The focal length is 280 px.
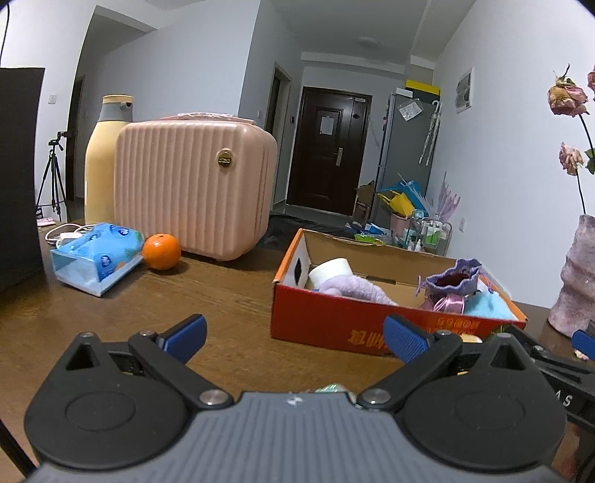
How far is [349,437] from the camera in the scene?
46 millimetres

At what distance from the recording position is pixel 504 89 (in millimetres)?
1028

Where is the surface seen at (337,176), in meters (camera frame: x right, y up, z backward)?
(0.708, 1.223, -4.621)

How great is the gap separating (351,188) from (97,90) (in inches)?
172.20

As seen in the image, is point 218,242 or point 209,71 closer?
point 218,242

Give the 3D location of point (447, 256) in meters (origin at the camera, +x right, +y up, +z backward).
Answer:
(1.091, -0.058, -1.794)

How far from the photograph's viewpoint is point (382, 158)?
8.952ft

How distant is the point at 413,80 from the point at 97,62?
4.462m

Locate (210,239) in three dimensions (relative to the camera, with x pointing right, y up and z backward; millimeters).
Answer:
(-142, 14, -446)

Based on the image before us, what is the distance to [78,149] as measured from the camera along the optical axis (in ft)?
9.911

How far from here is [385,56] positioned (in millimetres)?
3332

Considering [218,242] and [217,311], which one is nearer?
[217,311]

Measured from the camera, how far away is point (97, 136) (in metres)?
0.457

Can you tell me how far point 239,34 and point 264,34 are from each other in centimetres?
35.7

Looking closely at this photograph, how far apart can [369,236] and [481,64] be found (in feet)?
6.252

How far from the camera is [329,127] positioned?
4387 mm

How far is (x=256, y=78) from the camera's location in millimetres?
2607

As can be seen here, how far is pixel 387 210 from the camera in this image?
2.806m

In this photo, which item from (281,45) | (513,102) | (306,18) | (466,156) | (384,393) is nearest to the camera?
(384,393)

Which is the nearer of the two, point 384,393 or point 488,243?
point 384,393

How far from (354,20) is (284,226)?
2917mm

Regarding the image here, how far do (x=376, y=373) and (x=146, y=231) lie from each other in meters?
0.450

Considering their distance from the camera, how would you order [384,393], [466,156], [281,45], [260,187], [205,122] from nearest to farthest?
[384,393] < [205,122] < [260,187] < [466,156] < [281,45]
